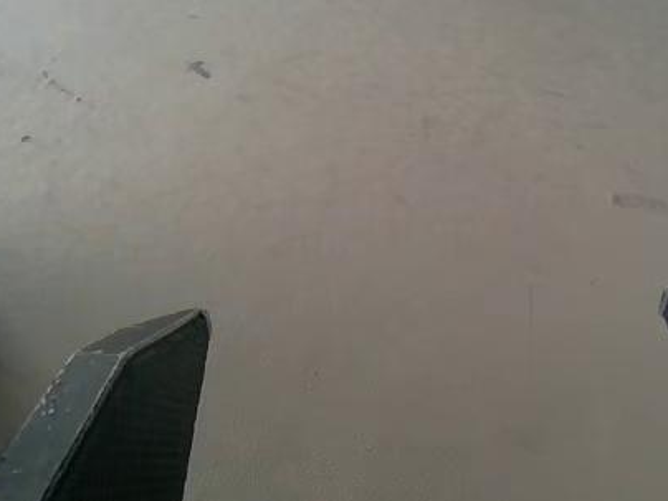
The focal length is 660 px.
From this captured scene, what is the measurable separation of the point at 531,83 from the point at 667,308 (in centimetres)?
14.6

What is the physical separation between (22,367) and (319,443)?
5.9 cm

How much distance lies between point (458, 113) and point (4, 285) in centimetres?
13.8

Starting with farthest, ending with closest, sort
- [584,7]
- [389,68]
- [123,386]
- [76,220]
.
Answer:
[584,7], [389,68], [76,220], [123,386]

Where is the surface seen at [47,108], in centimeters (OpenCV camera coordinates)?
(-7.5, -3.7, 18.0)

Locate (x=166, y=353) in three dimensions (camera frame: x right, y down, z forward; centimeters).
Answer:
(-2.2, 1.4, 8.8)

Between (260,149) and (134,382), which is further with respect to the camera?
(260,149)

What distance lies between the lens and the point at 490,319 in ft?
0.49

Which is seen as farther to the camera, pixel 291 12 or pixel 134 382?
pixel 291 12

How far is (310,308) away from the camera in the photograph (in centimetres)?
14.7

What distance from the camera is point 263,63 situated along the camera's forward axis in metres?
0.21

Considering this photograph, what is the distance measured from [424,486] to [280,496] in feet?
0.09

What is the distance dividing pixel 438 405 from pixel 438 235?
52 mm

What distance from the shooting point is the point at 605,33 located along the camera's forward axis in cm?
26.3

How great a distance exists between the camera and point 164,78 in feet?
0.64

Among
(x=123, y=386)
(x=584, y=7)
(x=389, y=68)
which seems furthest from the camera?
(x=584, y=7)

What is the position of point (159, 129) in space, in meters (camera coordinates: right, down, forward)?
(-0.046, -0.032, 0.181)

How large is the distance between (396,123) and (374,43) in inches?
1.70

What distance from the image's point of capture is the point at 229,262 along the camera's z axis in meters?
0.15

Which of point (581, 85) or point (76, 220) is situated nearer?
point (76, 220)

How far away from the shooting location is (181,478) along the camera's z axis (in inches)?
3.69

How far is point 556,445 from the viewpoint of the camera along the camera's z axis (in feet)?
0.41

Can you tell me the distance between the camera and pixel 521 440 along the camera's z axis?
12.6 cm
